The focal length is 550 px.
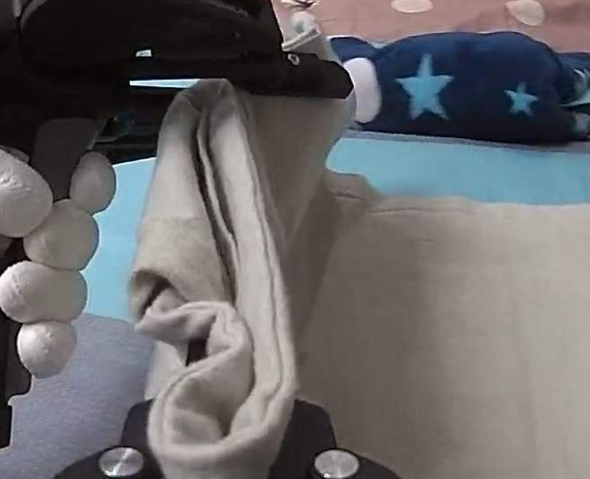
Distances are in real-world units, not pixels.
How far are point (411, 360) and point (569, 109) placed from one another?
339 mm

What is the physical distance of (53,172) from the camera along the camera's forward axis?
0.150 m

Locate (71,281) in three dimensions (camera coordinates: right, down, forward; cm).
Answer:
(-6.1, 1.2, 14.1)

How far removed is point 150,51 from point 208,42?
19mm

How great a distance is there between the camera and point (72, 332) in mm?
139

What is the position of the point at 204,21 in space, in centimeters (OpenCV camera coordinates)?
(-2.6, -6.5, 15.2)

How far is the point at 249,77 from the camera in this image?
0.619 ft

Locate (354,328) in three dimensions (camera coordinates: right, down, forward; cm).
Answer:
(2.9, 4.4, 26.5)

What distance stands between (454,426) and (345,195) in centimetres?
18.2

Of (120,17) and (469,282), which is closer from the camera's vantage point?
(120,17)

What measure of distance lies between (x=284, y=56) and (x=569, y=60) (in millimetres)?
424

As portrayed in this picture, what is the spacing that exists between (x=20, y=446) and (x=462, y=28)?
821 millimetres

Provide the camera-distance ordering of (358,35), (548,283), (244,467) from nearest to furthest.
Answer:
1. (244,467)
2. (548,283)
3. (358,35)

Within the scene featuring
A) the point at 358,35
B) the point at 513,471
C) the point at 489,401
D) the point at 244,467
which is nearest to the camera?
the point at 244,467

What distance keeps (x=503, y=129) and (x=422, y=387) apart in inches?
10.98

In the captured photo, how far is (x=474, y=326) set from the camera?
0.850 ft

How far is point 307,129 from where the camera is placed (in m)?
0.223

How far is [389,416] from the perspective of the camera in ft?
0.725

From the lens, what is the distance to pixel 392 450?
207mm

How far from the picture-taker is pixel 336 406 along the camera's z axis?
8.97 inches

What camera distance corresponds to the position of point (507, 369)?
235mm

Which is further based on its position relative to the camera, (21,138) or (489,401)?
(489,401)

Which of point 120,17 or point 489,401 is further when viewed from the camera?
point 489,401
